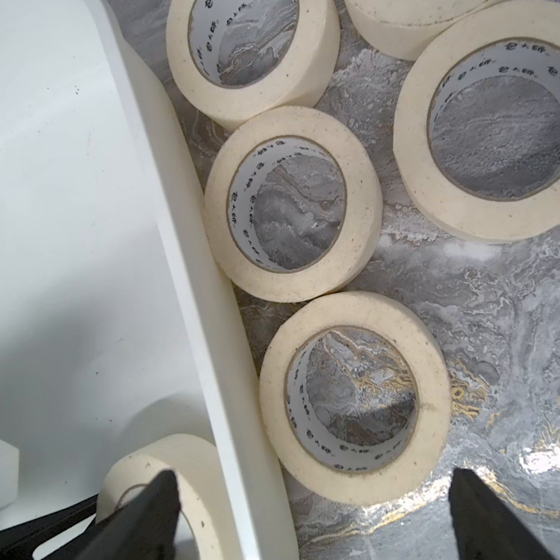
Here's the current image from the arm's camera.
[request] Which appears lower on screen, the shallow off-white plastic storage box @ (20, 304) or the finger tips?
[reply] the finger tips
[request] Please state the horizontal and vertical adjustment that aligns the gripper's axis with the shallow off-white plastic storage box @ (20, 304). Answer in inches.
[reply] left by 10.5, then down by 3.4
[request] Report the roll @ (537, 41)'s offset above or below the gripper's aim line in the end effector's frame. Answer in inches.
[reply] up by 3.9
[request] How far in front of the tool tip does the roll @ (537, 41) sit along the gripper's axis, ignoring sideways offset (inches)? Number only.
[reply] 6.7
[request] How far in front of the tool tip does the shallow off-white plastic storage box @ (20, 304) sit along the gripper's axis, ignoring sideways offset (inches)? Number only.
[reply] 9.1
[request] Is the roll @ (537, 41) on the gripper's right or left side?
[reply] right
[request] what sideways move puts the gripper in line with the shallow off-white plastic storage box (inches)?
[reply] left by 10.5
